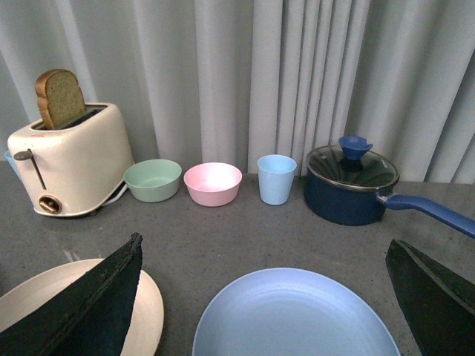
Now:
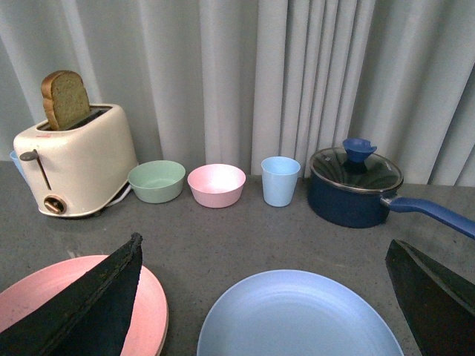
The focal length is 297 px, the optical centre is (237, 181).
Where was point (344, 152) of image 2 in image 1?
[340, 150]
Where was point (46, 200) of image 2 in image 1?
[41, 200]
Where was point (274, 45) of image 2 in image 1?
[269, 43]
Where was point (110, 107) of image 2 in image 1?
[106, 106]
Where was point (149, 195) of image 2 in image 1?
[145, 194]
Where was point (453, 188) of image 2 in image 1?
[449, 185]
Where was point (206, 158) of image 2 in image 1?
[203, 156]
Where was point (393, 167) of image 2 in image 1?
[389, 165]
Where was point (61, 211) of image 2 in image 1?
[57, 210]
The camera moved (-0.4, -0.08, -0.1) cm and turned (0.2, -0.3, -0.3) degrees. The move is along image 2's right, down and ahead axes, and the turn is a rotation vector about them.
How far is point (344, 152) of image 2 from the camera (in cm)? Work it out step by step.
Match in image 1: (340, 150)
Lens distortion: small
Without the rotation = (340, 150) rotated by (-0.2, 0.3, 0.3) degrees = (342, 152)
Disparity in x = 342 - 344 = -2 px, too small to triangulate
Estimated depth: about 60.7 cm
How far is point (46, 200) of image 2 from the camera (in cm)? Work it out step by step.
Match in image 1: (41, 200)
Lens distortion: small
Without the rotation = (41, 200) rotated by (-0.2, 0.3, 0.3) degrees = (43, 200)
Disparity in x = 43 - 46 = -3 px, too small to triangulate
Estimated depth: about 51.3 cm
